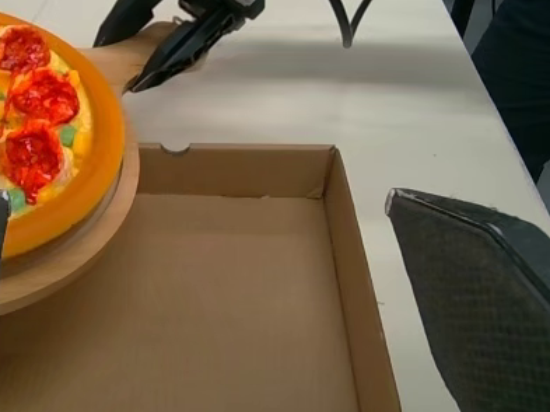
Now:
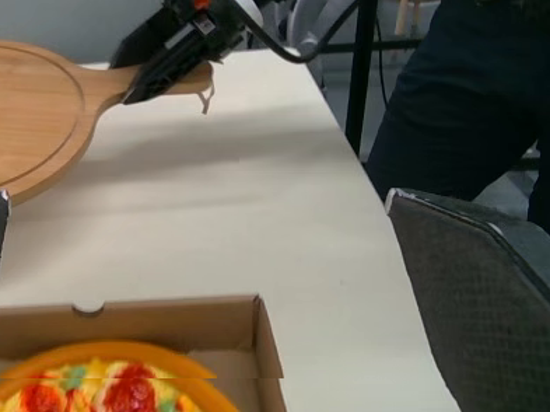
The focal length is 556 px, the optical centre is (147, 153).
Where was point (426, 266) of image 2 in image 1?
on the gripper
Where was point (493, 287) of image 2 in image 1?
on the gripper
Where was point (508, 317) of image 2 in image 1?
on the gripper
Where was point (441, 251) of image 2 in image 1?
on the gripper
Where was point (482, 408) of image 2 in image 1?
on the gripper
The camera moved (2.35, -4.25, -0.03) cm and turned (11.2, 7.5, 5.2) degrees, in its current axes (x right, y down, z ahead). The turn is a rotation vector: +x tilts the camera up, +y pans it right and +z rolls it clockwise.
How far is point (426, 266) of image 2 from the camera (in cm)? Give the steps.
Same point in image 1: it moves with the camera, so can't triangulate
Depth by eye ≈ 8.8 cm
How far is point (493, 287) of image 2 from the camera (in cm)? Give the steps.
Same point in image 1: it moves with the camera, so can't triangulate
Depth by eye ≈ 7.2 cm
